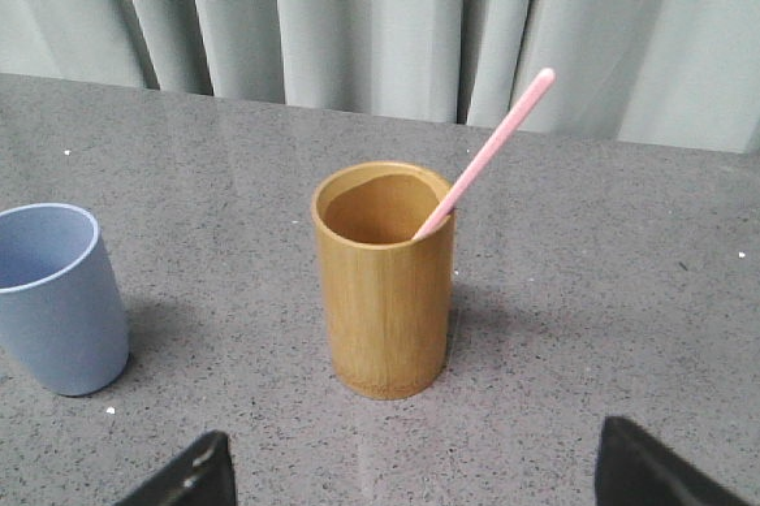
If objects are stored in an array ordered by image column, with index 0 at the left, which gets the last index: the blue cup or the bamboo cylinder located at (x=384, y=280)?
the bamboo cylinder
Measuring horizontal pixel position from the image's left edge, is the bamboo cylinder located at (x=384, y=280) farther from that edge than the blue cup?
yes
